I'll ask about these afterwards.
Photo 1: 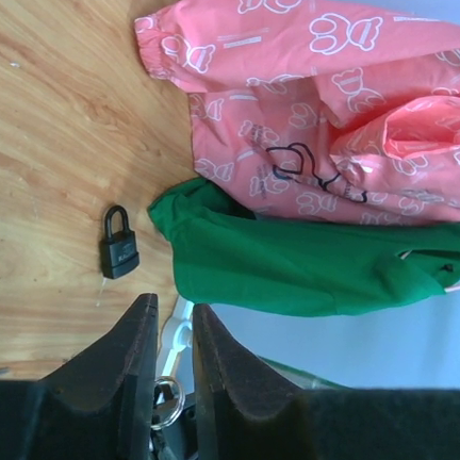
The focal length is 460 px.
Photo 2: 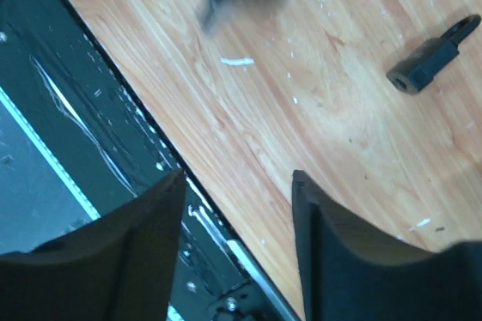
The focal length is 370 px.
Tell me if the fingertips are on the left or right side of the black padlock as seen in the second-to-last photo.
Right.
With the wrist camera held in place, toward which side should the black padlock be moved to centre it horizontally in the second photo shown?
Left.
